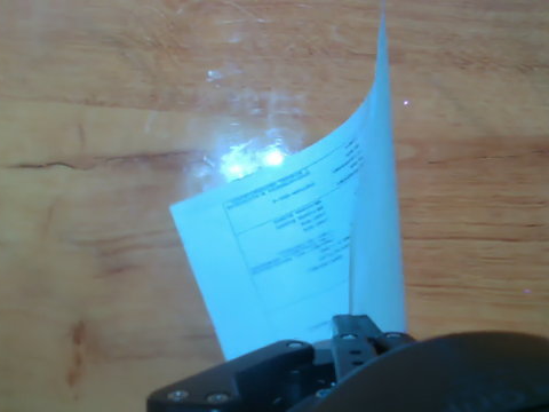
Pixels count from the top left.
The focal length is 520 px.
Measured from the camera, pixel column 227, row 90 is 43.4 cm away.
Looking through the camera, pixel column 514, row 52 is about 42.4 cm away.
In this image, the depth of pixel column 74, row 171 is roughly 43.2 cm.
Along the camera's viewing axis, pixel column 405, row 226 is 41.2 cm out.
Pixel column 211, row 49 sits 43.9 cm from the camera.
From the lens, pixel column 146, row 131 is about 43.3 cm away.
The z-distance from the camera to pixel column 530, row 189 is 41.0 cm.
